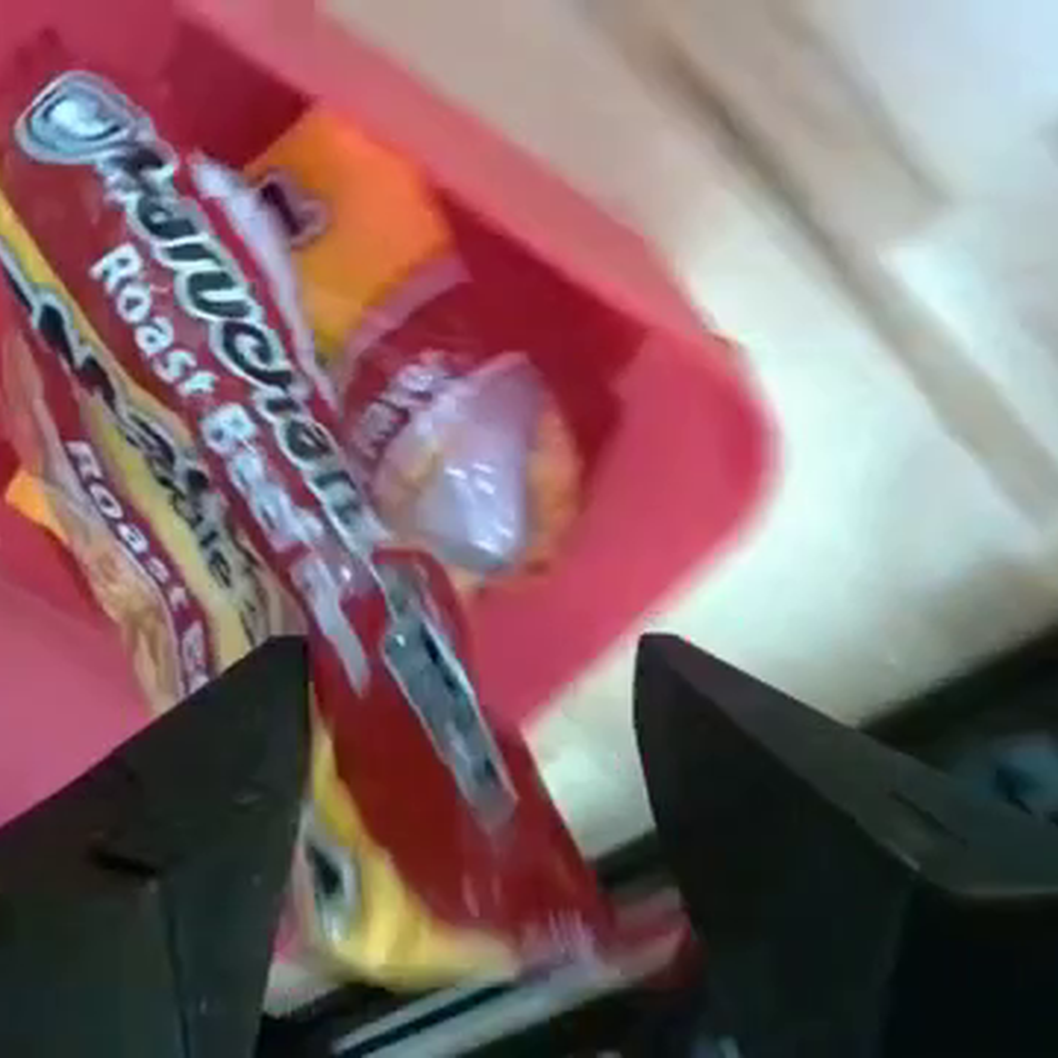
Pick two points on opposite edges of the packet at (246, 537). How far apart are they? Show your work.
Physical size ≈ 12.3 cm
Endpoints: (20, 116), (480, 973)
Size in pixels = √((480 - 20)² + (973 - 116)²) = 973 px
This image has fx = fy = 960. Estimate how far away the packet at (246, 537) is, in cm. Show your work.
Distance from the camera = focal length × physical size / size in pixels = 960 × 12.3 / 973 = 12.1 cm
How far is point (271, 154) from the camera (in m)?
0.153
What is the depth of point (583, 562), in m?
0.164
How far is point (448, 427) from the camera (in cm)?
15.8
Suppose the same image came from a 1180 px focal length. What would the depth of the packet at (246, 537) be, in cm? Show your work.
Distance from the camera = focal length × physical size / size in pixels = 1180 × 12.3 / 973 = 14.9 cm
